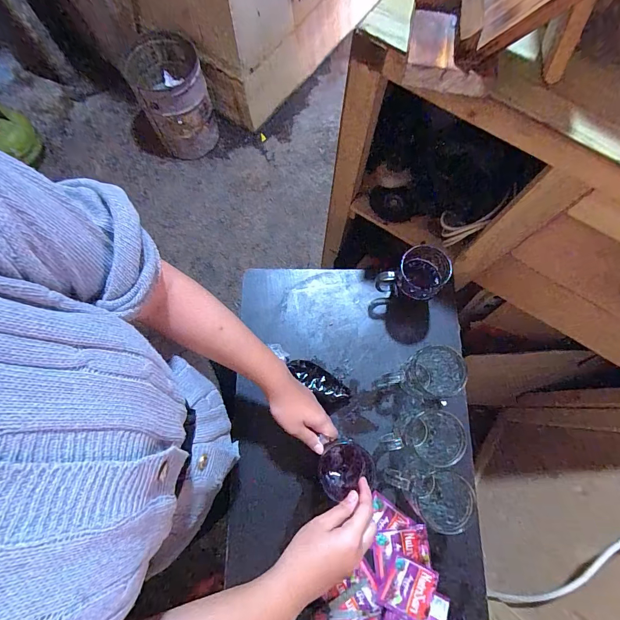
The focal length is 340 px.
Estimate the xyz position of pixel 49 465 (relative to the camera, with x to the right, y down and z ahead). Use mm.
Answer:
(-137, 82, 179)

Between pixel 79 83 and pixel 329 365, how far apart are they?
1671 mm

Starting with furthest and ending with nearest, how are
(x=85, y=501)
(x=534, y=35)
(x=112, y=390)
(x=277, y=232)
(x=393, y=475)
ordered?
1. (x=277, y=232)
2. (x=393, y=475)
3. (x=534, y=35)
4. (x=112, y=390)
5. (x=85, y=501)

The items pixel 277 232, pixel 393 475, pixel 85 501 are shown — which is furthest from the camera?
pixel 277 232

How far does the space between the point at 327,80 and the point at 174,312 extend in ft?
5.294

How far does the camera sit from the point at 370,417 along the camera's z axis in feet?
1.911

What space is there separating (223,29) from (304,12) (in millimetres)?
430

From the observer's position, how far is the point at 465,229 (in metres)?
0.607

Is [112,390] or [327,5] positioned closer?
[112,390]

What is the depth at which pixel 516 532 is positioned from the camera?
0.816m

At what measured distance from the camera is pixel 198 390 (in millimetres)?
406

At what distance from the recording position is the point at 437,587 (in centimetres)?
50.0

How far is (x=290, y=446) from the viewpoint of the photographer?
1.881ft

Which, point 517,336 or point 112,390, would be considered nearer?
point 112,390

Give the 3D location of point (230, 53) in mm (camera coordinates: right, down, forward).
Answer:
(-288, -925, 1266)

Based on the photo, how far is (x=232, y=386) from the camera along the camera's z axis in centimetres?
57.6

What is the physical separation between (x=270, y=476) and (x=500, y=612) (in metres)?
0.591

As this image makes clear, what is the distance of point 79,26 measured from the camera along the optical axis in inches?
52.08

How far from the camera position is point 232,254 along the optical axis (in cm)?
136.9

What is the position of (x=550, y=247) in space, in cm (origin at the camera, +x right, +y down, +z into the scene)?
(35.9, -9.3, 52.0)

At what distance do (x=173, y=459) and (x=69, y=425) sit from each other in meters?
0.106

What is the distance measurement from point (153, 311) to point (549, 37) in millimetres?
533

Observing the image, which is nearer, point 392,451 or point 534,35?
point 534,35
